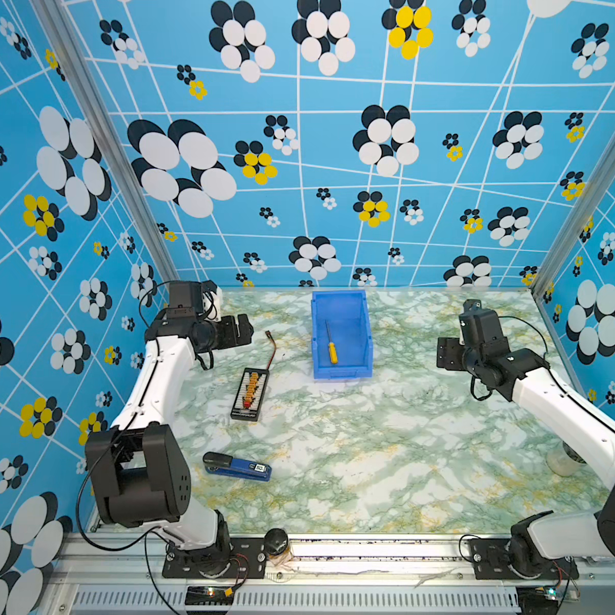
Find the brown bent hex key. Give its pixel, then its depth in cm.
(267, 332), 111.5 cm
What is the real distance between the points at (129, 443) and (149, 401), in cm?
5.4
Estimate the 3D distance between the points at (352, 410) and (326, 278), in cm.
46.9
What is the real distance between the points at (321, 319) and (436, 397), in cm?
40.0
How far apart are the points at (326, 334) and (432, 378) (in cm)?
32.2
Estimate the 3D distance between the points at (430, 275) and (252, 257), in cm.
57.5
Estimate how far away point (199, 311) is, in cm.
69.9
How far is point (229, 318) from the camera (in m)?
0.782
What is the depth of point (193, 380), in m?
1.020
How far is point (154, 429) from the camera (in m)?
0.448
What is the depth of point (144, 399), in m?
0.488
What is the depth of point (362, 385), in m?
1.002
